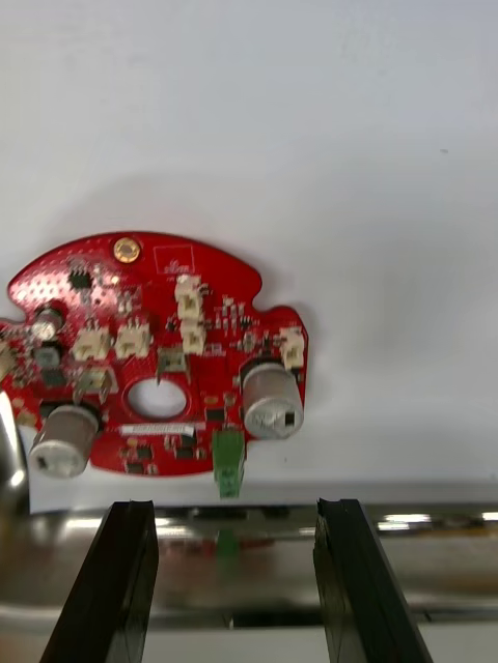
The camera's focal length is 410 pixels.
- Estimate the camera's range to the spot at (167, 162). Give it in millimeters.
- Approximately 106 mm.
- What's the distance between the circuit board @ (156, 352) and the spot at (81, 108)? Give it in millimeters.
- Approximately 65 mm.
- For this image, determine the depth of the circuit board @ (156, 352). Give it in millimeters.
- Approximately 114 mm.
- Give me the range from the camera to the spot at (81, 108). Give it in millimeters.
- Approximately 101 mm.
- Can you tell how far the spot at (333, 308) is from the camera? Give it in millimeters.
- Approximately 123 mm.
- For this image, determine the depth of the spot at (472, 217). Give it in millimeters.
- Approximately 115 mm.
